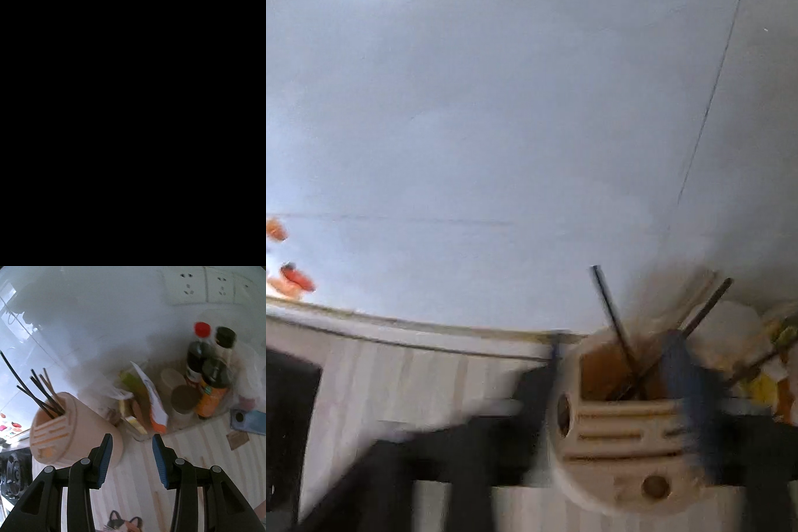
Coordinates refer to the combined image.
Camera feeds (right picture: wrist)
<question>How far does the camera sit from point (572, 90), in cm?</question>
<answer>about 21.1 cm</answer>
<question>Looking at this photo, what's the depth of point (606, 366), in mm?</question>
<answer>about 266 mm</answer>
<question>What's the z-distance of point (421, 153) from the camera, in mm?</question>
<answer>about 252 mm</answer>
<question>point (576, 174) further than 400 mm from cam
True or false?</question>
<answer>false</answer>
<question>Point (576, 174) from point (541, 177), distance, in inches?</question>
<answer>about 1.1 in</answer>
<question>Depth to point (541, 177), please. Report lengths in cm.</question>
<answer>about 26.5 cm</answer>
